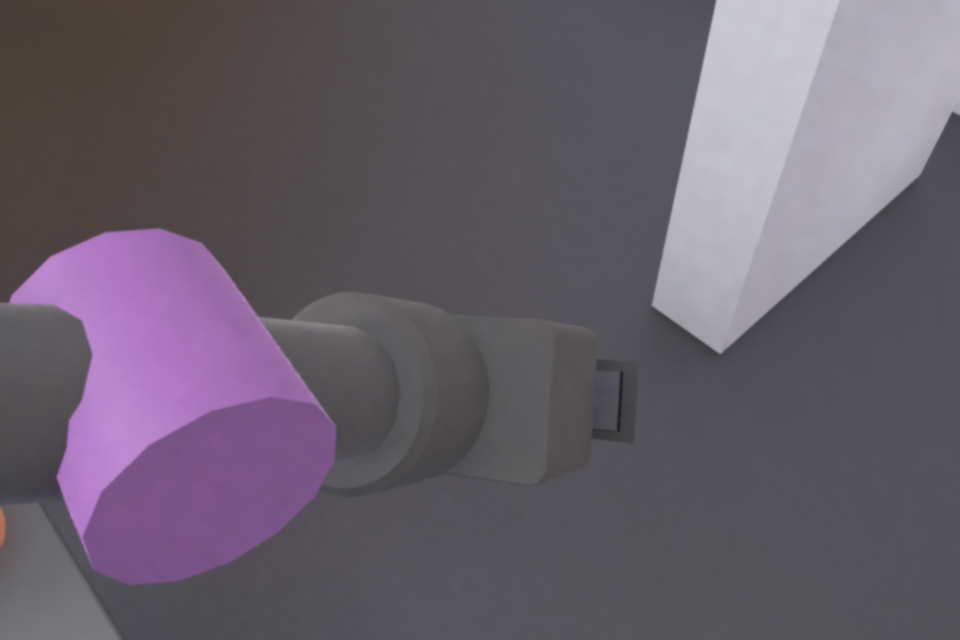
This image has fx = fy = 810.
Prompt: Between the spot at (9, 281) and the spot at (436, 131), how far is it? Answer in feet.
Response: 3.4 ft.

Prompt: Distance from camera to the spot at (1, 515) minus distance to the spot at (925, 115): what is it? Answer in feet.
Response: -3.0 ft.

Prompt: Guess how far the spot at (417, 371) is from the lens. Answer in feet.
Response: 0.8 ft.

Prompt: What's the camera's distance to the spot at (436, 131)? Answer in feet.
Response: 6.7 ft.

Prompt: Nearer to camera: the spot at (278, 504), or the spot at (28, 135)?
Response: The spot at (278, 504).

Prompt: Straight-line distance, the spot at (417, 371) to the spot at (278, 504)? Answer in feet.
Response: 0.2 ft.

